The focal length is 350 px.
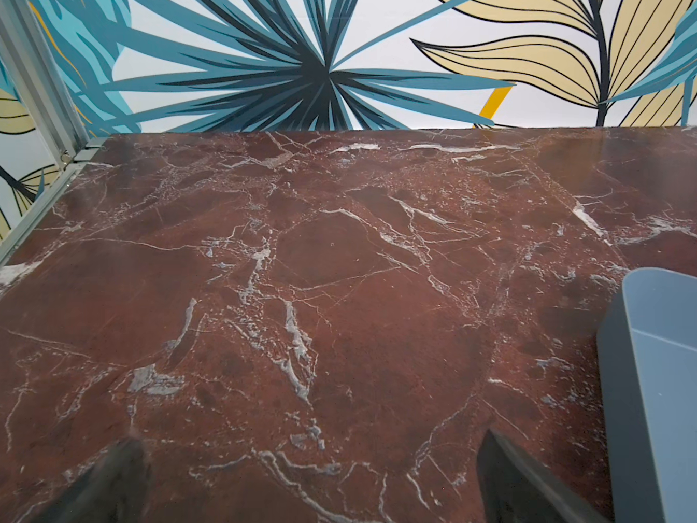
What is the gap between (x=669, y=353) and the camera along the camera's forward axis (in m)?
0.229

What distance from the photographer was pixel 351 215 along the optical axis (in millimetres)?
298

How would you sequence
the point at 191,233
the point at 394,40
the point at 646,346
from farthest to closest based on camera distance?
the point at 394,40 > the point at 191,233 > the point at 646,346

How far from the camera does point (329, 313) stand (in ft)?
0.748

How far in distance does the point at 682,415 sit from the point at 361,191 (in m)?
0.241

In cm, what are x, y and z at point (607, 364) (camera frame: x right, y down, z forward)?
(13.7, 5.1, 20.3)

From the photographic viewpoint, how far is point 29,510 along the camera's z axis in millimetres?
144

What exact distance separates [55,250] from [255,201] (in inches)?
6.31

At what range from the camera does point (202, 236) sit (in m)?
0.270

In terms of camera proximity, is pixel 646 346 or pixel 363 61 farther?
pixel 363 61

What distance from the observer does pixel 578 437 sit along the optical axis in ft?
0.616

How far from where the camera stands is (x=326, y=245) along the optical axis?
0.271 m

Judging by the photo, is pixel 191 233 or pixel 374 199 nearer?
pixel 191 233

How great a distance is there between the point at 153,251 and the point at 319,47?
0.877 ft

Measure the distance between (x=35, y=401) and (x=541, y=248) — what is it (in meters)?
0.346

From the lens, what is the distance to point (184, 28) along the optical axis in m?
0.341

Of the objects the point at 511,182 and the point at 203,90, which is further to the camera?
the point at 203,90

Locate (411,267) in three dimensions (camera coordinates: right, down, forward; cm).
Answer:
(4.4, 0.3, 26.1)

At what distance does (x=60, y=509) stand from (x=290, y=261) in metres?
0.198

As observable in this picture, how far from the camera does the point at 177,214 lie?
285 millimetres

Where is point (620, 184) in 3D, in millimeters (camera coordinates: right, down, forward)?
(252, -69, 354)

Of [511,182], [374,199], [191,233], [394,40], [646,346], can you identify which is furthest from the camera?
[394,40]

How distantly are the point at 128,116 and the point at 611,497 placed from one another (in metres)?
0.509
